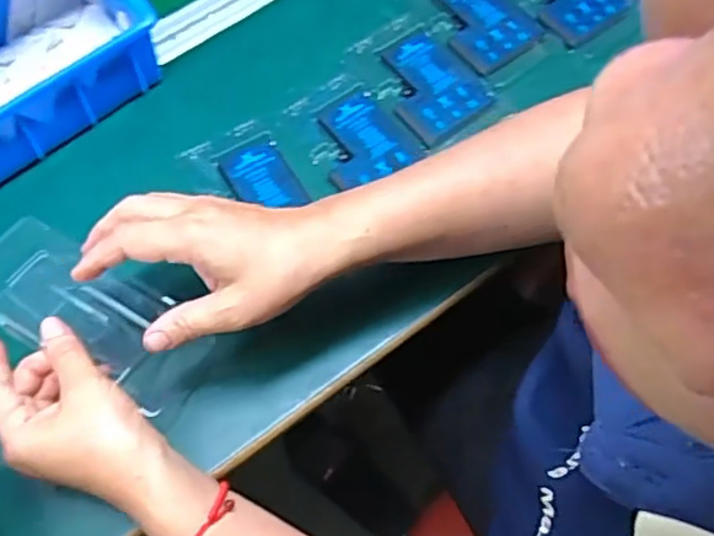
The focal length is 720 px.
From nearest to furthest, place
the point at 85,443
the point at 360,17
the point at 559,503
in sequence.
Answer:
the point at 559,503 < the point at 85,443 < the point at 360,17

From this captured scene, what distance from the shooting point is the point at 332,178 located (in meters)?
0.534

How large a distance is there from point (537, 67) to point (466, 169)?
0.615ft

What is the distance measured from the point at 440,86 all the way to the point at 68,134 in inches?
11.27

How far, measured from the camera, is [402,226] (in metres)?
0.417

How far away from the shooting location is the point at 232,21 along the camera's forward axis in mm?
611

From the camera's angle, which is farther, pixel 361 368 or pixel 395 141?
pixel 395 141

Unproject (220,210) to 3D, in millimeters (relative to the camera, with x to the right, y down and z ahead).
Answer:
(-76, -32, 399)

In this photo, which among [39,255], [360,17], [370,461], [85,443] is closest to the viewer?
[85,443]

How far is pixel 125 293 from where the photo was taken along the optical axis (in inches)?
18.90

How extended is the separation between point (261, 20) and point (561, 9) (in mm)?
242

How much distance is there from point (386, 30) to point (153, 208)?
27.3 cm

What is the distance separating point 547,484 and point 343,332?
0.226 meters

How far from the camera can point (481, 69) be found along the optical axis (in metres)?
0.575

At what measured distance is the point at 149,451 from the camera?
39.2 centimetres

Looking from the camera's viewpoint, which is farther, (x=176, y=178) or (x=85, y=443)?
(x=176, y=178)

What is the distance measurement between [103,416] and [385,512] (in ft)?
2.585

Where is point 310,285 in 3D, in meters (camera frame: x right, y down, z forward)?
(-0.026, 0.010, 0.399)

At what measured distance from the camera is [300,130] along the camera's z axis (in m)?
0.547

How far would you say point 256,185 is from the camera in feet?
1.728

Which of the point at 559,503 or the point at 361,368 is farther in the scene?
the point at 361,368

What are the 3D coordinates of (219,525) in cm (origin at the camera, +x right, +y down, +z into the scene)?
(-7.7, 14.4, 39.5)

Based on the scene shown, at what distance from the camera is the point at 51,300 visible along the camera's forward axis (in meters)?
0.453
